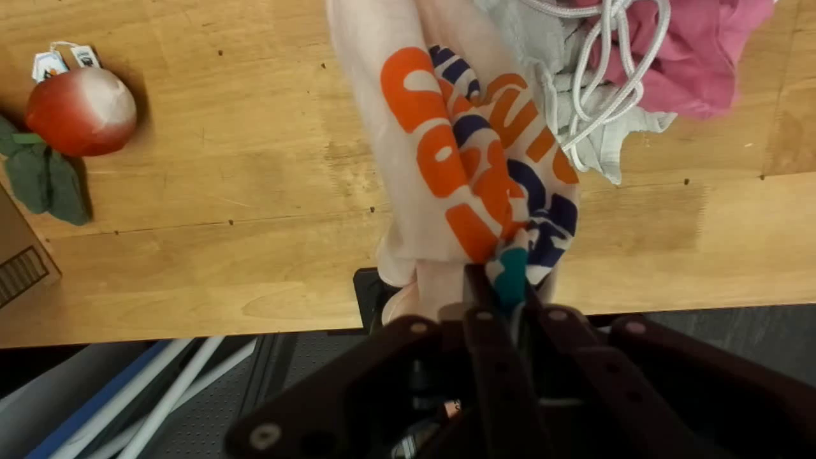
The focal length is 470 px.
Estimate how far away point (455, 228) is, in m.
0.17
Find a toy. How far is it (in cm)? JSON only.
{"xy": [83, 115], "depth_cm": 38.7}
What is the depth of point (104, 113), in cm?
39.4
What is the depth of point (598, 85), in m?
0.37
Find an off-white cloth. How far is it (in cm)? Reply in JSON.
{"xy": [609, 143], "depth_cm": 39.4}
